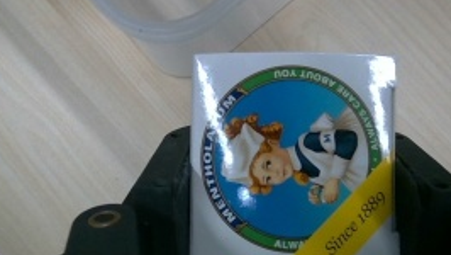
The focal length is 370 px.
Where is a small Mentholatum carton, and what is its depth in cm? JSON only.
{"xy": [294, 130], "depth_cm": 8.3}
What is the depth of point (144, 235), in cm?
7.4
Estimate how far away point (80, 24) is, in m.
0.251
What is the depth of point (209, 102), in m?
0.084
